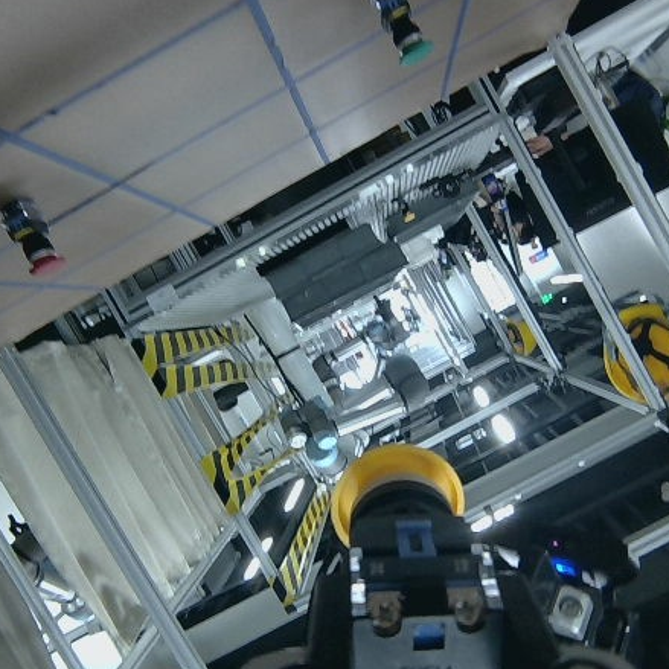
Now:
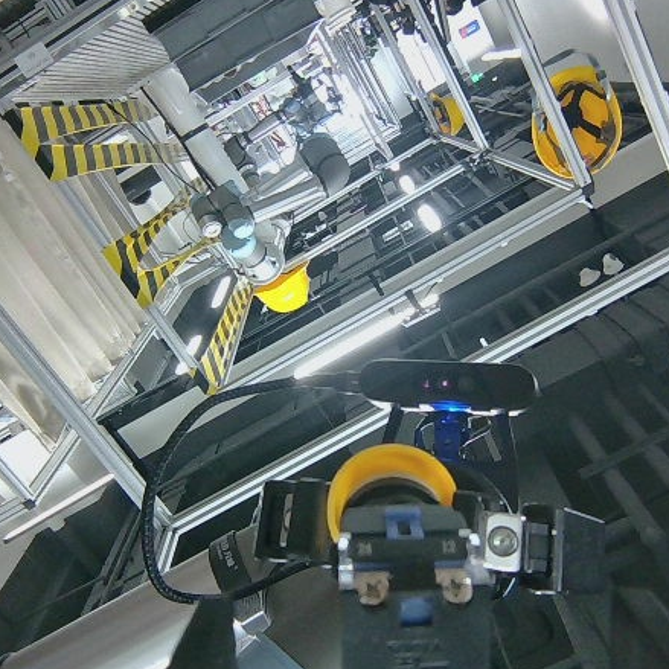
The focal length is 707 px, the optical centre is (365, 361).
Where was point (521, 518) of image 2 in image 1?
moved
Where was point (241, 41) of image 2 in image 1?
[338, 283]
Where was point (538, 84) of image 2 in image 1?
[607, 319]
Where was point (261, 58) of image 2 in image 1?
[354, 295]
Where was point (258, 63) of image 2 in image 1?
[350, 298]
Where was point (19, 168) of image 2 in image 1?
[129, 381]
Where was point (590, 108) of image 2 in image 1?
[659, 340]
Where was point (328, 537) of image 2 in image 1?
moved
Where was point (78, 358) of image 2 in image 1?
[159, 560]
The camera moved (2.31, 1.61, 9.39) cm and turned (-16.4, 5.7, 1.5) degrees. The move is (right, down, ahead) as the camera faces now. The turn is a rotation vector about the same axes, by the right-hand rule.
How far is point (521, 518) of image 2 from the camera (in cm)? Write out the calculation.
Same point in image 1: it moved, so can't triangulate
Depth by eye ≈ 23.7 cm
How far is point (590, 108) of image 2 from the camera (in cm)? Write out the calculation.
Same point in image 1: (659, 340)
Lens distortion: small
Without the rotation = (659, 340) rotated by (16.4, -5.7, -1.5) degrees = (589, 127)
Shift in y = 127 − 108 = 19 px
Pixels from centre = 127 − 361 = -234 px
Depth = (focal length × move down − pixels from centre × move ahead) / shift = (707 × 1.61 − (-234) × 9.39) / 19 = (1138.27 − (-2197.26)) / 19 = 3335.53 / 19 = 175.6 cm
